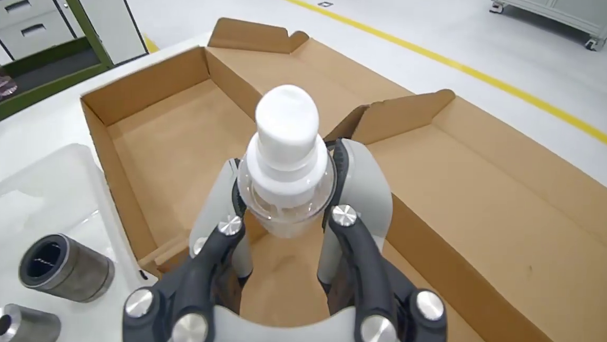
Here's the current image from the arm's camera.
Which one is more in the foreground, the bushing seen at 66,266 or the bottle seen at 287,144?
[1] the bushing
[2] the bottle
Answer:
[2]
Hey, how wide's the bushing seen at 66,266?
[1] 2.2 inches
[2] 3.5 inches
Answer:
[1]
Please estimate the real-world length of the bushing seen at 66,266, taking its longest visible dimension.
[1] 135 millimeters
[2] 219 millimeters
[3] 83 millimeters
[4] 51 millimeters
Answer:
[3]
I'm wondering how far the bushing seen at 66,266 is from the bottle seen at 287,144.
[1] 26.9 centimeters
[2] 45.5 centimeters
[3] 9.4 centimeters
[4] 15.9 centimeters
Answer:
[1]
